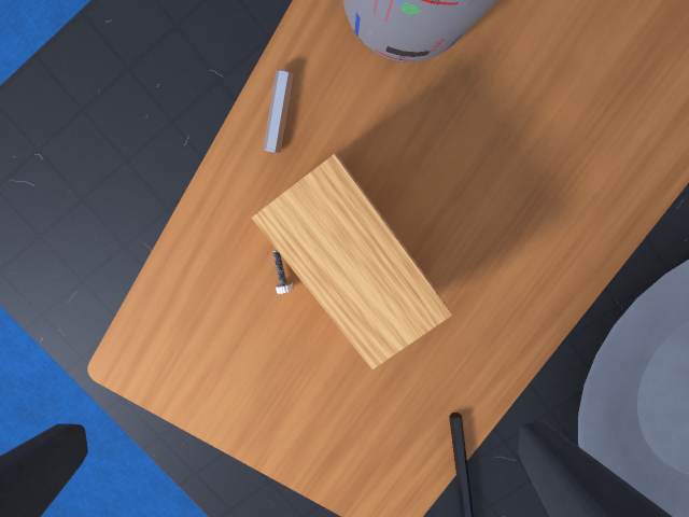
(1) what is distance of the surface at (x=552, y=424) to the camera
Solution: The z-distance from the camera to the surface at (x=552, y=424) is 281 mm.
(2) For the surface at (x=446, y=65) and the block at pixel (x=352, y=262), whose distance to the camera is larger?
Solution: Depth comparison of the surface at (x=446, y=65) and the block at pixel (x=352, y=262): the farther is the surface at (x=446, y=65).
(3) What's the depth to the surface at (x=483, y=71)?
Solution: From the lens, the surface at (x=483, y=71) is about 237 mm away.
